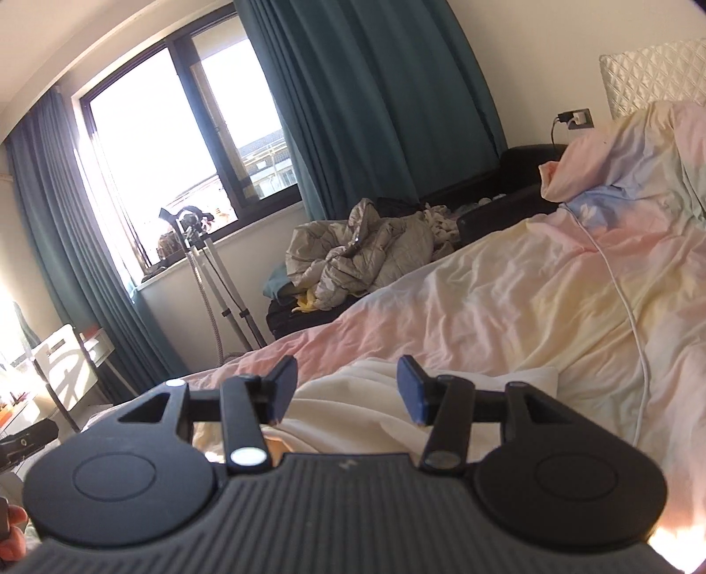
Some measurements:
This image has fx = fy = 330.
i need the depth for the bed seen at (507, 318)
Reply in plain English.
I'd say 52 cm.
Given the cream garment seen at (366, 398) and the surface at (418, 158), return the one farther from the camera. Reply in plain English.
Looks like the surface at (418, 158).
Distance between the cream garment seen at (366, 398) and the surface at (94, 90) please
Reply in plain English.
About 250 cm, straight-line.
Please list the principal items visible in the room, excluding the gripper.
Bed, blanket, white cloth, curtains, window, tripod, puffy jacket, chair
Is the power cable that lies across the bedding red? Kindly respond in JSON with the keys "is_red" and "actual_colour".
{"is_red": false, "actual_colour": "white"}
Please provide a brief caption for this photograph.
Sunlit bedroom viewed past a black gripper
